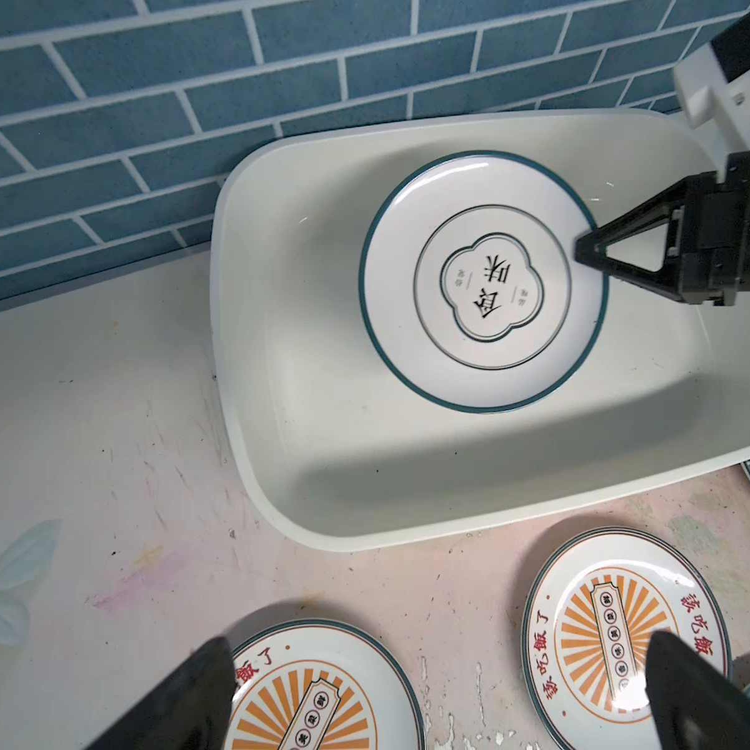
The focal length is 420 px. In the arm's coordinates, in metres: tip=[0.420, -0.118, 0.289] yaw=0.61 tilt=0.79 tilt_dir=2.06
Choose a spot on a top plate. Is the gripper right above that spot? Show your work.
Top plate: pixel (480, 305)
Spot straight below the gripper: (395, 584)
Offset right in the picture ≈ 0.055 m
Offset up in the picture ≈ 0.183 m
Picture right, in the arm's axes = (cos(yaw), sin(yaw)) = (cos(0.61), sin(0.61)) = (0.820, 0.573)
Picture up, in the arm's axes = (-sin(yaw), cos(yaw)) = (-0.573, 0.820)
Move = offset right · picture right + offset up · picture up = 0.055 · (0.820, 0.573) + 0.183 · (-0.573, 0.820) = (-0.060, 0.182) m
Goal = tip + move = (0.420, -0.118) + (-0.060, 0.182) = (0.360, 0.064) m
Distance to move = √((-0.060)² + 0.182²) = 0.192 m
Lined up (within 0.02 m)? 0.192 ≥ 0.02, so no
